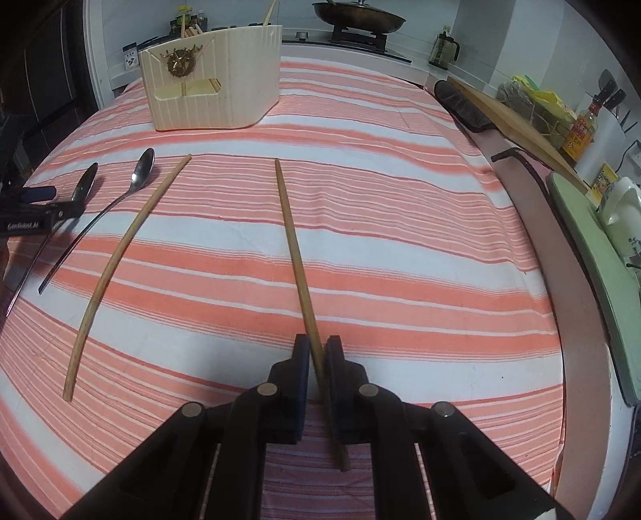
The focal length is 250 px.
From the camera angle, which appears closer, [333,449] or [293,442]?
[293,442]

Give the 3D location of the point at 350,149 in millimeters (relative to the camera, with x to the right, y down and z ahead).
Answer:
(35, -131, 226)

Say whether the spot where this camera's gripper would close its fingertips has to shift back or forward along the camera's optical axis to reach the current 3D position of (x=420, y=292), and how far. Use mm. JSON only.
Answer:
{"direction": "forward", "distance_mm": 21}

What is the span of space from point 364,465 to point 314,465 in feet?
0.082

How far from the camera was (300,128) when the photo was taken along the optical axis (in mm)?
243

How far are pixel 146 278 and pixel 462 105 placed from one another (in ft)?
1.628

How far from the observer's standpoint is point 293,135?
0.765 feet

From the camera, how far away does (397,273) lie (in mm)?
156

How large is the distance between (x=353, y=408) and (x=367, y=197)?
16.3 cm

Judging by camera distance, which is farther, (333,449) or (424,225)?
(424,225)

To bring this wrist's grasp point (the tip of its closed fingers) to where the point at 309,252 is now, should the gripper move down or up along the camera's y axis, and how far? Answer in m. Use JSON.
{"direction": "up", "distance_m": 0.052}

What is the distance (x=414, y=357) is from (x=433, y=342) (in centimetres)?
1.7

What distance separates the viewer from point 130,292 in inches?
5.07

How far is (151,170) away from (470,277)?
30.6cm

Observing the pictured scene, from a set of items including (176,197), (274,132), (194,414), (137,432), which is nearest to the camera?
(194,414)

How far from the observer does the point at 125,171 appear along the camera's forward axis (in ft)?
0.632

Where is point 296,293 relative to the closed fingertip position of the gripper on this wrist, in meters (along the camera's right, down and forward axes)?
(-0.013, -0.027, 0.013)

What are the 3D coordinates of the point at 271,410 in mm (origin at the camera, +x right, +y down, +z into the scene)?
(-15, 44, 71)

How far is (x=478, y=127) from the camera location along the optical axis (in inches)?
9.99

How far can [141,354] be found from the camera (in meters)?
0.111

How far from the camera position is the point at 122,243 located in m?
0.144

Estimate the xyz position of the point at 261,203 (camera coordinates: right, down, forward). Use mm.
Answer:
(-41, -55, 176)

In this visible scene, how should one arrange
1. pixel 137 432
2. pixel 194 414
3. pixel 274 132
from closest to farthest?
pixel 194 414 < pixel 137 432 < pixel 274 132

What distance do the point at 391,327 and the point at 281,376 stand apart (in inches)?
3.03

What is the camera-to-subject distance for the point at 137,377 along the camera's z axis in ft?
0.339

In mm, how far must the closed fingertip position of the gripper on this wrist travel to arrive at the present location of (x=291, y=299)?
30
